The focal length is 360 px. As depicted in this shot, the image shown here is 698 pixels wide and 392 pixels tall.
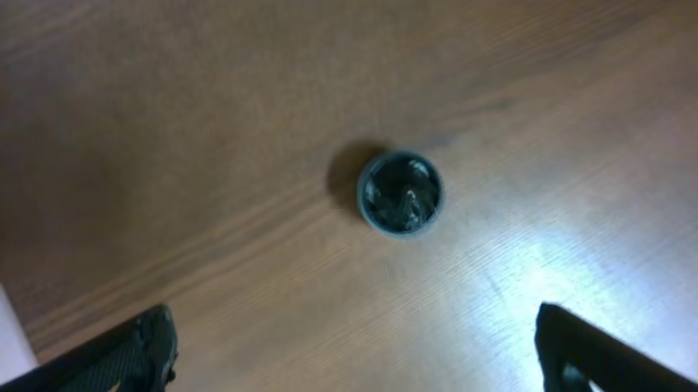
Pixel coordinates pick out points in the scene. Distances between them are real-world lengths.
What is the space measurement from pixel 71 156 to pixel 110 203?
0.036 meters

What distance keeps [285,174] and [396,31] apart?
0.120 m

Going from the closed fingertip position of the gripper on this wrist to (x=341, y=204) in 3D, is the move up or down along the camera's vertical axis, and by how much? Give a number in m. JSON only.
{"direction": "up", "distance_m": 0.029}

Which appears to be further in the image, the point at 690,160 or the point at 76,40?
the point at 690,160

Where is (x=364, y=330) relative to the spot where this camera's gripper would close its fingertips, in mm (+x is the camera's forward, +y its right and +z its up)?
(136, 13, -54)

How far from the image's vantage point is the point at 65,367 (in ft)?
0.204

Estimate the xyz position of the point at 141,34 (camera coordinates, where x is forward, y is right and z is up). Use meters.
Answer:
(0.214, -0.125, 0.098)

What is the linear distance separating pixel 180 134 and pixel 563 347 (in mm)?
216

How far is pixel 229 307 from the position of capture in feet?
0.723

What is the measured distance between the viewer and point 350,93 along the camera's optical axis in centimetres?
22.9

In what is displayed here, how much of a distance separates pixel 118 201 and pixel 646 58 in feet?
1.225

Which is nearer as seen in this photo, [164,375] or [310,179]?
[164,375]

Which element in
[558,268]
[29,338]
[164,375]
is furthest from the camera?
[558,268]

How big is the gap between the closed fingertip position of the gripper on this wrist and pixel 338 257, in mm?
134

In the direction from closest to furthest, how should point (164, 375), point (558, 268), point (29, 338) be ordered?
point (164, 375) → point (29, 338) → point (558, 268)

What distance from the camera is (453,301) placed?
23.8 centimetres

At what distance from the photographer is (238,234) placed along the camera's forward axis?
221 mm

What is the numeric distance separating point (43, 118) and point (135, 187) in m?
0.066

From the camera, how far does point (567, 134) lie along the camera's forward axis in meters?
0.248

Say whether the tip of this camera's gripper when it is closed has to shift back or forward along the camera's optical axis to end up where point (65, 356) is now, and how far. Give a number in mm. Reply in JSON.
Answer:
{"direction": "back", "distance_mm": 29}

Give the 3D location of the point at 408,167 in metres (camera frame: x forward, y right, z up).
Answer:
(0.211, 0.037, 0.016)

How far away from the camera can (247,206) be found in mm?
222

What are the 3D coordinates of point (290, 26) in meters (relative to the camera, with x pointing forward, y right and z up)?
(0.225, -0.035, 0.107)

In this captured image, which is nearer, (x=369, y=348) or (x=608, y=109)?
(x=369, y=348)

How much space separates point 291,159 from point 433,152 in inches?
3.68

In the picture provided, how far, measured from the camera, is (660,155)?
25.7 cm

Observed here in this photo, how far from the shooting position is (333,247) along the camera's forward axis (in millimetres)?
228
